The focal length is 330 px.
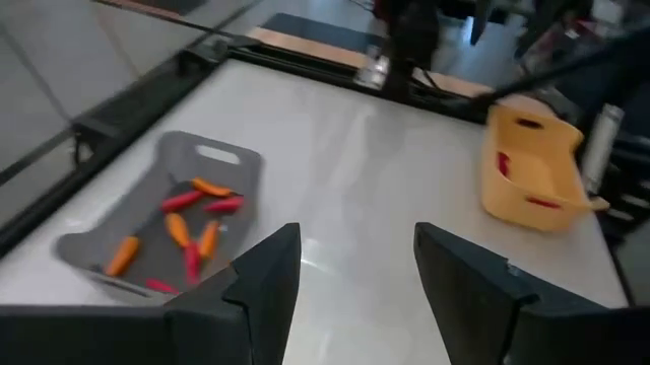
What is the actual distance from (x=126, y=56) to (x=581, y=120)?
274.5 centimetres

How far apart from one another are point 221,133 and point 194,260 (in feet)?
0.820

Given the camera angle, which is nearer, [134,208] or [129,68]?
[134,208]

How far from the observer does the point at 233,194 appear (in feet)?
1.478

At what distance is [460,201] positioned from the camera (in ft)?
1.661

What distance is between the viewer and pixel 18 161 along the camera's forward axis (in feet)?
5.272

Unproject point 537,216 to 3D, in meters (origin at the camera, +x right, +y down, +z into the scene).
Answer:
(0.290, 0.042, 0.451)

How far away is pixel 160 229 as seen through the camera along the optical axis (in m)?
0.409

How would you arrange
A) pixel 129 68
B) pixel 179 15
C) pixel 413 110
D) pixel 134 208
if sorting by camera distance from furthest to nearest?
1. pixel 179 15
2. pixel 129 68
3. pixel 413 110
4. pixel 134 208

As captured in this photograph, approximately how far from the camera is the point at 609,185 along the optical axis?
0.661 m

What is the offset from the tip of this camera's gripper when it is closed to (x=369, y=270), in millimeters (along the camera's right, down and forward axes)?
(41, 85, 297)

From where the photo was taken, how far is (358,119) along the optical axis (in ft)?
2.056

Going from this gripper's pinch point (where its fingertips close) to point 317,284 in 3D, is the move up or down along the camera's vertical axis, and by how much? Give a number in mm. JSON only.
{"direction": "down", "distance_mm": 97}

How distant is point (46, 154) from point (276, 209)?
182.8 centimetres

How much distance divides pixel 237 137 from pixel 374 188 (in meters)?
0.242

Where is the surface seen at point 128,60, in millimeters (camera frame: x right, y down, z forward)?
(-1432, -904, 2342)

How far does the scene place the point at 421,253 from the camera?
101 mm

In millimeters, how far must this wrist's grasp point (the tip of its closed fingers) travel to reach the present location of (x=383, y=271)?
316

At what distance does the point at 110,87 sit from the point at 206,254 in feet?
7.382

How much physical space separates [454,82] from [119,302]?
0.751m

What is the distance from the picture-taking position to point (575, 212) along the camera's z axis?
1.393 feet

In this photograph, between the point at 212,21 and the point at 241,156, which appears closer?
the point at 241,156

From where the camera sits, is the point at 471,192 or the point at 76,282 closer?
the point at 76,282

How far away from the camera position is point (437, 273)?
90 mm

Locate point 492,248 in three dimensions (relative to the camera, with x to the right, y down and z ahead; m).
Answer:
(0.226, 0.087, 0.451)

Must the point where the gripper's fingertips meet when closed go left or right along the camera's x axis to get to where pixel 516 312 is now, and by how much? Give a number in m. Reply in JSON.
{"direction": "right", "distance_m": 0.023}

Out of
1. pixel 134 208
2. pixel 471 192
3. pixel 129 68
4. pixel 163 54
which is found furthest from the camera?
pixel 163 54
